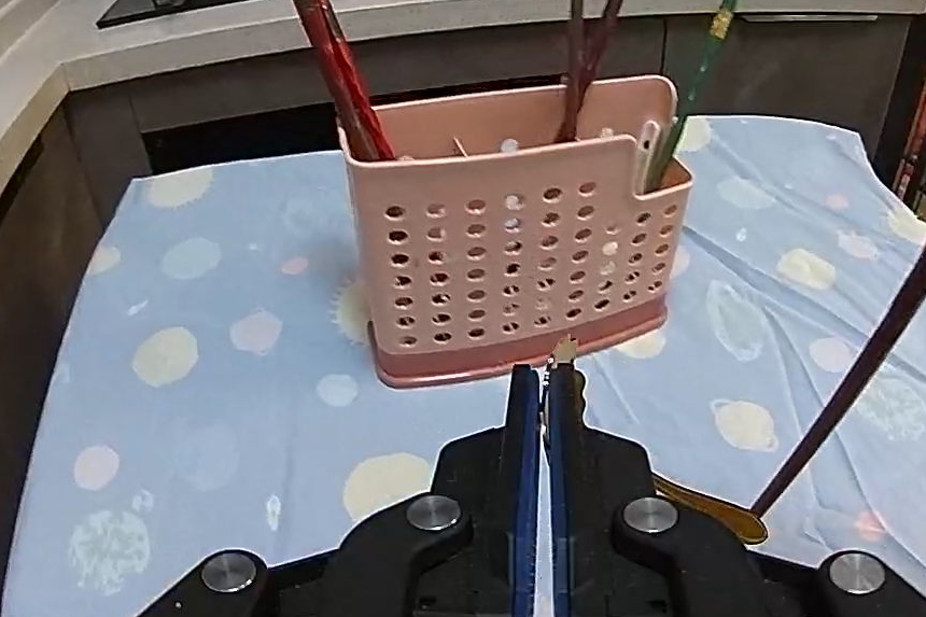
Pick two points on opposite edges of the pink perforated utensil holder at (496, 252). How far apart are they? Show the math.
Real size ≈ 15.5 cm
Edge pixels: (509, 92), (541, 360)
Apparent size = sqrt((541 - 509)^2 + (360 - 92)^2) = 270 px
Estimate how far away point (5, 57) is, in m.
0.650
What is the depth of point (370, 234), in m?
0.307
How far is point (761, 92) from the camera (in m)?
1.003
